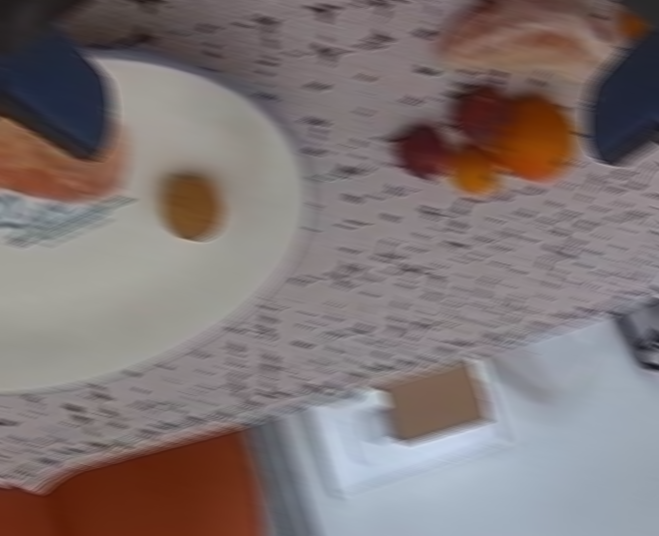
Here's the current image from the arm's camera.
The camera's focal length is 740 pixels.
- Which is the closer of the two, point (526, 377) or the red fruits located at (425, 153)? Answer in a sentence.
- The red fruits located at (425, 153) are the nearer one.
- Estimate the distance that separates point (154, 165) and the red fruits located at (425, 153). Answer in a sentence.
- That's roughly 12.1 centimetres.
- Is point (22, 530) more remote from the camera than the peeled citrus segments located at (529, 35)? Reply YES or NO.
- YES
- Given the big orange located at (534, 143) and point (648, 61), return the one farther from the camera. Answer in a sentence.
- That's the big orange located at (534, 143).
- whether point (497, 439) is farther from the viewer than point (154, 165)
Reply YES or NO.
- YES
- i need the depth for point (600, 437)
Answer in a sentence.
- I'd say 186.6 centimetres.
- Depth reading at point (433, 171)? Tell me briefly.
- Approximately 34.0 centimetres.
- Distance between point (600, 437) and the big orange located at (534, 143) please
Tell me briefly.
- Around 173.2 centimetres, point to point.
